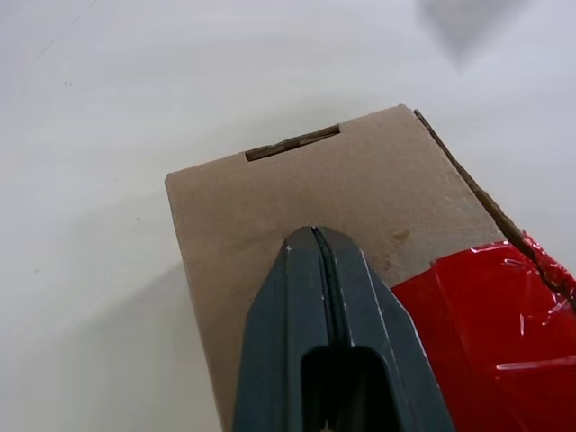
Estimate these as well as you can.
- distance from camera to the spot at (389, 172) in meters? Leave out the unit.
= 0.110
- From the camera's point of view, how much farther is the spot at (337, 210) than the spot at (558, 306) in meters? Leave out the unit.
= 0.026
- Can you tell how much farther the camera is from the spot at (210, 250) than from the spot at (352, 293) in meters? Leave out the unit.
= 0.037
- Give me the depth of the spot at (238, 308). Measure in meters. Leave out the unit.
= 0.096
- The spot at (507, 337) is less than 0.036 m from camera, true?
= no
